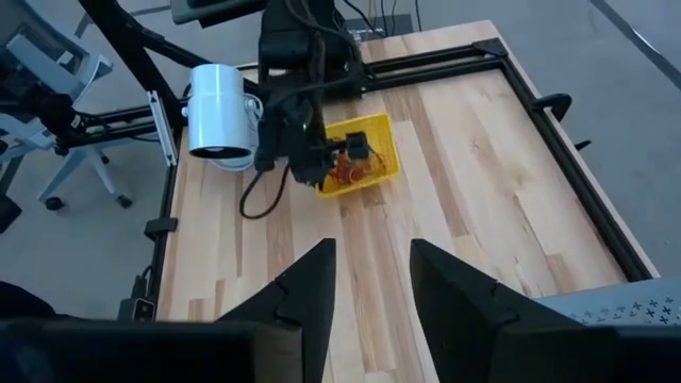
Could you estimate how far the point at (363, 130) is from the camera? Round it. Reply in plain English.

The z-distance from the camera to the point at (363, 130) is 25 inches.

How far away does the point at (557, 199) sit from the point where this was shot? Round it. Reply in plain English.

The point at (557, 199) sits 23 inches from the camera.

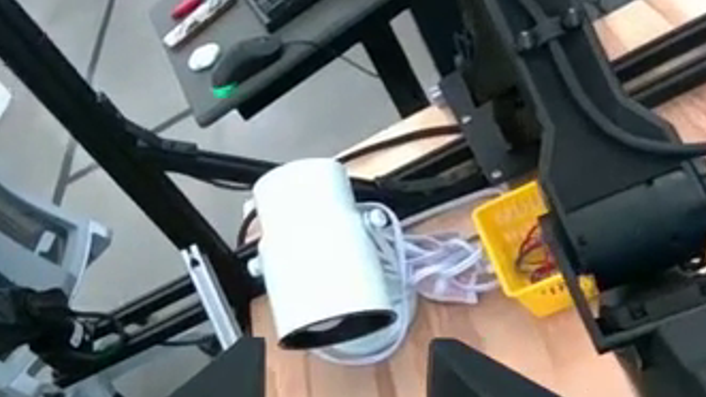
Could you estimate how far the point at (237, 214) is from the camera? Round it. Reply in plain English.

The z-distance from the camera to the point at (237, 214) is 32 inches.

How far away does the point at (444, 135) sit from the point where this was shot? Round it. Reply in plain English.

The point at (444, 135) sits 33 inches from the camera.

